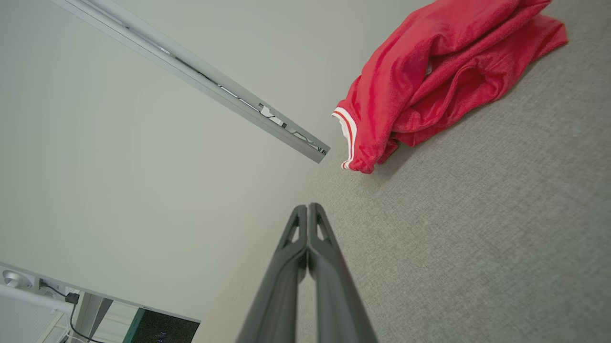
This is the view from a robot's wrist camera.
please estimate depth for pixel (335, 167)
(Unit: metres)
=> 0.382 metres
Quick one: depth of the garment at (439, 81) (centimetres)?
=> 19.6 centimetres
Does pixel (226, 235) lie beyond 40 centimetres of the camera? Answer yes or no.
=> Yes
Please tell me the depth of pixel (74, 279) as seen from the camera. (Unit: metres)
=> 0.851 metres
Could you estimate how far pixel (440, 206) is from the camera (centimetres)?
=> 18.5 centimetres
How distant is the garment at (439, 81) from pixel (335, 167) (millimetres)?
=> 204 millimetres
